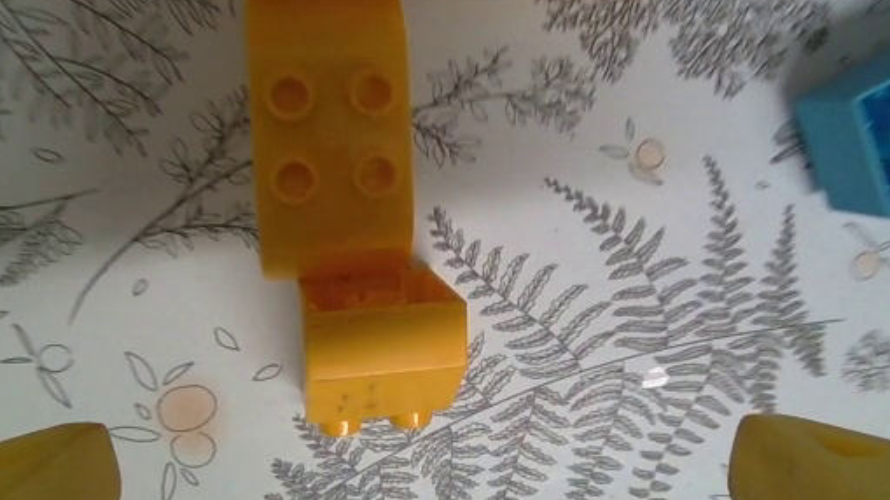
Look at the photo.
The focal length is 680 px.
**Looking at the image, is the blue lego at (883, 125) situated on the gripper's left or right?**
right

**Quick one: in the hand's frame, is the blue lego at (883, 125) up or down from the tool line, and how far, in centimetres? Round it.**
up: 2

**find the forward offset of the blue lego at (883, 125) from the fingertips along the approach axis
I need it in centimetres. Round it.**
8

